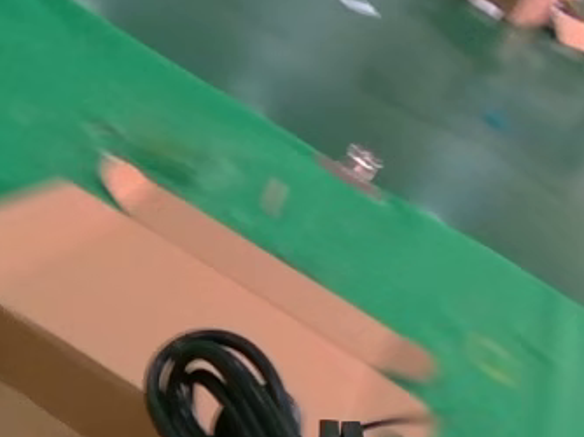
Query: is the spot at pixel (88, 207) behind the spot at pixel (406, 250) depth-wise
Result: no
Query: Would you say the spot at pixel (549, 245) sits under 470 centimetres away from the camera?
Result: yes
Query: The spot at pixel (438, 133) or the spot at pixel (240, 194), which one's closer?
Result: the spot at pixel (240, 194)
Query: Which would the camera see as farther away: the spot at pixel (140, 83) or the spot at pixel (514, 158)?
Result: the spot at pixel (514, 158)
